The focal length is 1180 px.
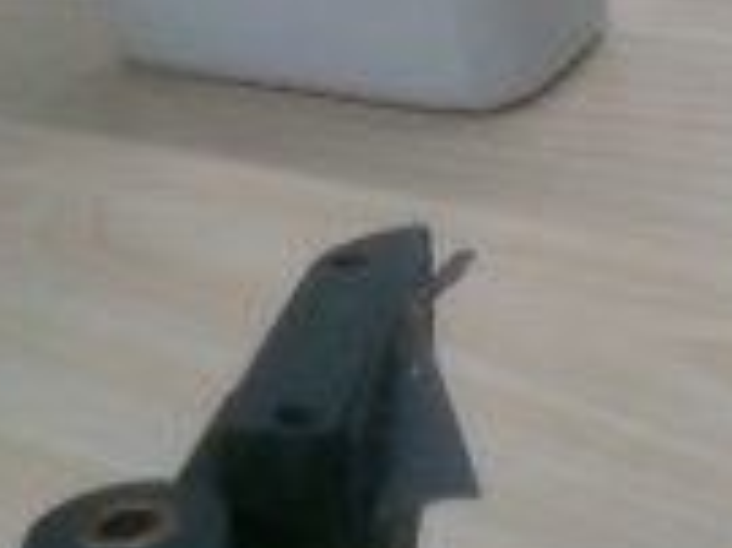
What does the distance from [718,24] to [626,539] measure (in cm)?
18.1

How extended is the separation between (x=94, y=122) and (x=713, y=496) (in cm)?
21.5

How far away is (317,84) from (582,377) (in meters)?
0.137

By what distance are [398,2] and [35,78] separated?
0.444 feet

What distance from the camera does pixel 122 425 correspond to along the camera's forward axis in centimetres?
22.5

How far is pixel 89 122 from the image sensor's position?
0.336 meters

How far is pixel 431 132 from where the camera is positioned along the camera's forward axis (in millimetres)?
292

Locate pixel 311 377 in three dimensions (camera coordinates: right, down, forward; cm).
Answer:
(-0.3, 0.7, 8.1)

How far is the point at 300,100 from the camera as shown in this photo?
1.053 feet

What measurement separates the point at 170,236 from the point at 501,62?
0.087 m

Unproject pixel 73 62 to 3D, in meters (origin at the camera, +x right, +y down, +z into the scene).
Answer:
(-0.086, -0.064, 0.372)

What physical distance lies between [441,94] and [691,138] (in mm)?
64

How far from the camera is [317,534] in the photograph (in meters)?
0.075

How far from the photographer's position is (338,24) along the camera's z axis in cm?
29.7

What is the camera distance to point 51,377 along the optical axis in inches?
9.56

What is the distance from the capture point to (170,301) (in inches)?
10.04

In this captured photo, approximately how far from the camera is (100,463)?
21.8 cm

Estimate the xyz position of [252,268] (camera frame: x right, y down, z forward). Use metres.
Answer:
(-0.023, -0.001, 0.259)
